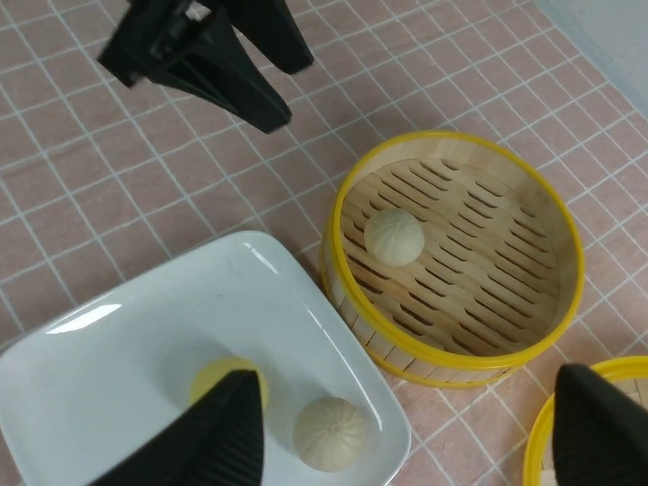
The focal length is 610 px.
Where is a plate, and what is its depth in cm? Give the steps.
Pixel: (90, 380)
Edge pixels: (0, 358), (369, 358)
Size in pixels = 369 - 0 = 369 px
Actual size: about 26.4 cm
Depth = focal length * actual size / size in pixels = 610 * 26.4 / 369 = 43.6 cm
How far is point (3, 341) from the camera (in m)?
0.457
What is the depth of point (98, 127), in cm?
56.4
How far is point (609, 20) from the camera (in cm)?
71.0
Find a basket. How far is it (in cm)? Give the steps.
Pixel: (453, 318)
Edge pixels: (374, 148), (525, 362)
Size in pixels = sqrt((525 - 374)^2 + (362 - 148)^2) = 262 px
Actual size: about 22.3 cm
Depth = focal length * actual size / size in pixels = 610 * 22.3 / 262 = 51.9 cm
